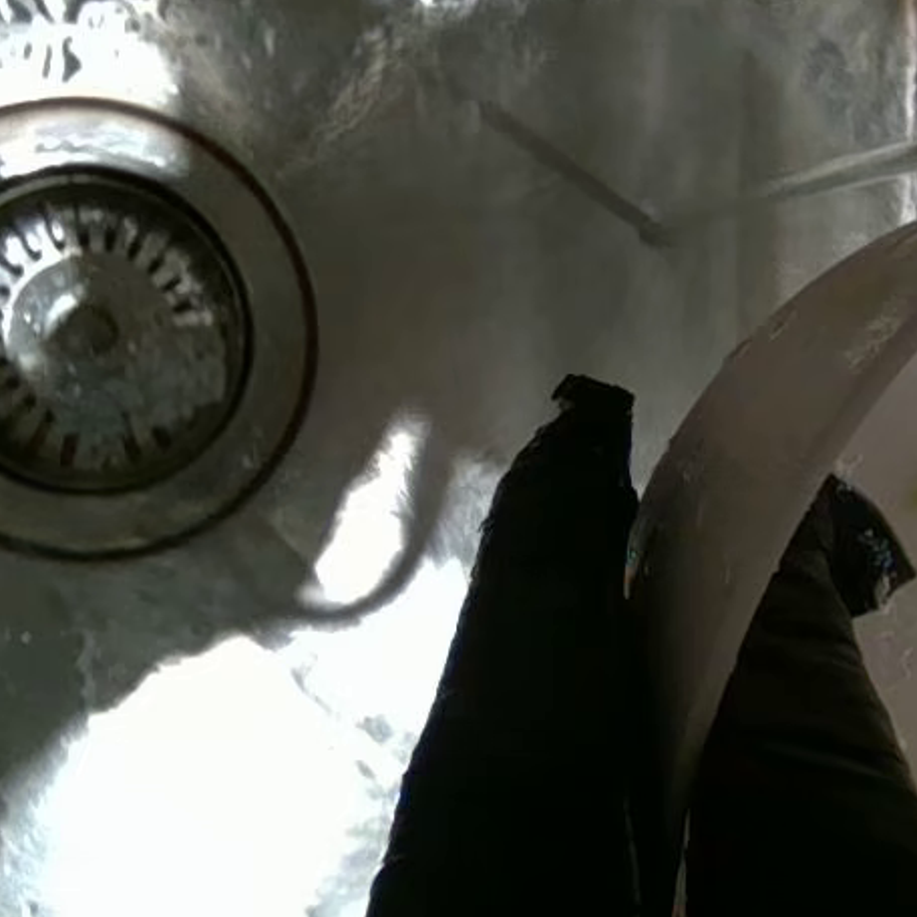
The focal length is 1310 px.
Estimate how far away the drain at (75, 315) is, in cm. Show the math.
Real span ~ 11.1 cm
Edges: (75, 103), (75, 554)
Apparent span = 554 - 103 = 451 px
Distance = focal length * real span / apparent span = 1310 * 11.1 / 451 = 32.2 cm
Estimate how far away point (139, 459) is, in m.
0.34
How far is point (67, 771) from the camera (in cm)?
34.0
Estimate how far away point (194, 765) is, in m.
0.35
